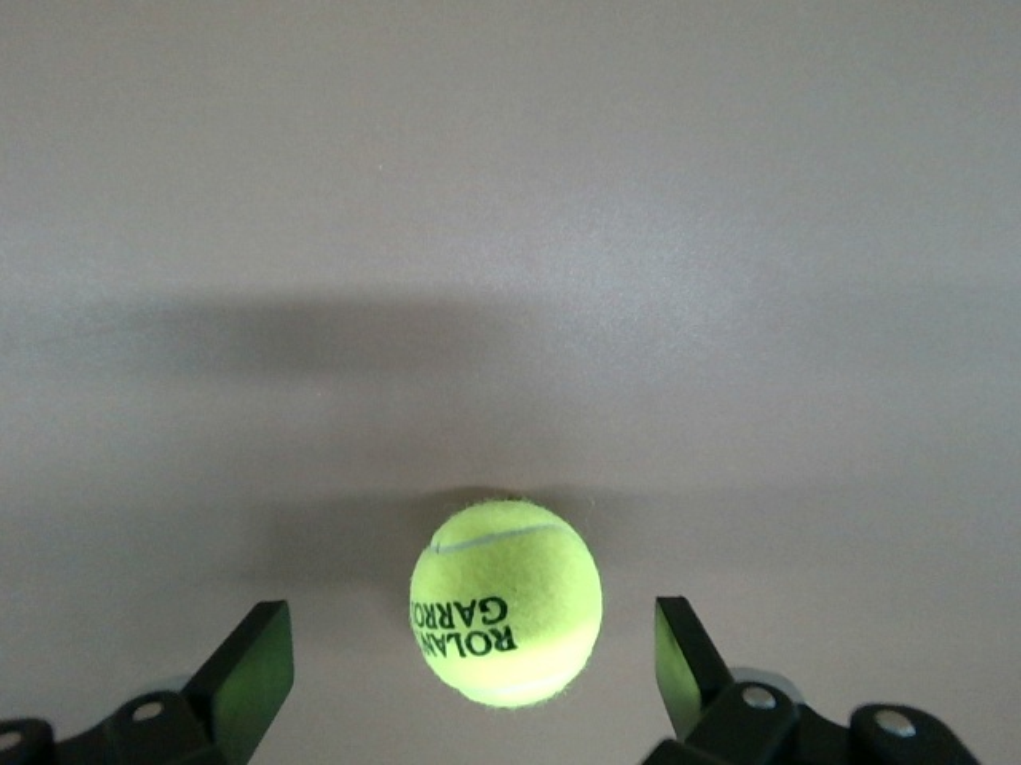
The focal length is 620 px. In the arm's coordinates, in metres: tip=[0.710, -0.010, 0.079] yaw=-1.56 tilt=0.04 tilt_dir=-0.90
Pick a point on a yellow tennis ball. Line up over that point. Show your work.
Yellow tennis ball: pixel (504, 580)
Spot straight below the gripper: (475, 563)
Error right in the picture: about 0.009 m
Error up in the picture: about -0.004 m
Picture right, in the arm's axes = (cos(yaw), sin(yaw)) = (cos(-1.56), sin(-1.56)) = (0.011, -1.000)
Picture up, in the arm's axes = (-sin(yaw), cos(yaw)) = (1.000, 0.011)
Move = error right * picture right + error up * picture up = 0.009 * (0.011, -1.000) + (-0.004) * (1.000, 0.011) = (-0.004, -0.009) m
Target = tip + move = (0.710, -0.010) + (-0.004, -0.009) = (0.706, -0.019) m
Length of the move = sqrt((-0.004)^2 + (-0.009)^2) = 0.010 m
Lined up to begin with (within 0.02 m)? 0.010 < 0.02, so yes
